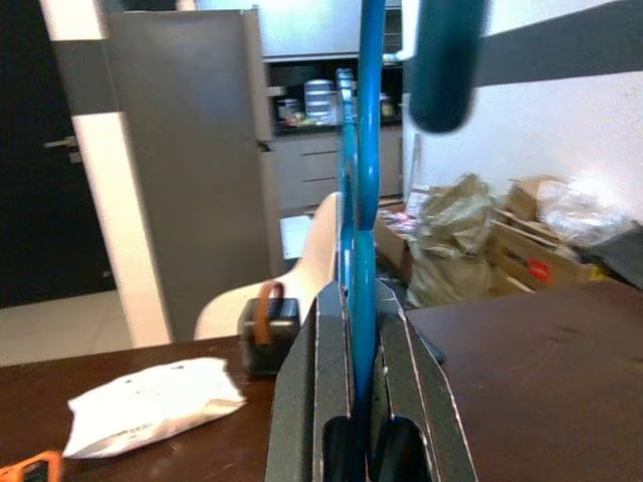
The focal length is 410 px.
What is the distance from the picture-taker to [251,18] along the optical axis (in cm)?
128.7

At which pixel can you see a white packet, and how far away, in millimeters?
(151, 403), 383 millimeters

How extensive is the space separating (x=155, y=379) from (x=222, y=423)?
0.086 metres

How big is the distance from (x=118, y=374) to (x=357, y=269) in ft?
1.628

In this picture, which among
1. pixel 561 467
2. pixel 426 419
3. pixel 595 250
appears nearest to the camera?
pixel 426 419

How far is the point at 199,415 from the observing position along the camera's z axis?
1.244ft

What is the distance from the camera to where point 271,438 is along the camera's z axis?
0.064 m

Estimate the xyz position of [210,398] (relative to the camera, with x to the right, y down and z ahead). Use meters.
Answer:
(-0.109, 0.152, 0.388)

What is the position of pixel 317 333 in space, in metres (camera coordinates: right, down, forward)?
(-0.001, 0.018, 0.080)

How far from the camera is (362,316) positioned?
0.079 m

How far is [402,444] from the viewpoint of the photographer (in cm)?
6.6

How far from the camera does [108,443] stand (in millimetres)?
362

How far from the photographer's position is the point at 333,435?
2.55 inches

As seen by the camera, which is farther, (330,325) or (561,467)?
(561,467)

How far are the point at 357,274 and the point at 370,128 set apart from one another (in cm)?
2.8

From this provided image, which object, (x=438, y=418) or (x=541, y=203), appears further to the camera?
(x=541, y=203)

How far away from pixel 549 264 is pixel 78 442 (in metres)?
1.241

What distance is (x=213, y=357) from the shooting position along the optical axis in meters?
0.496
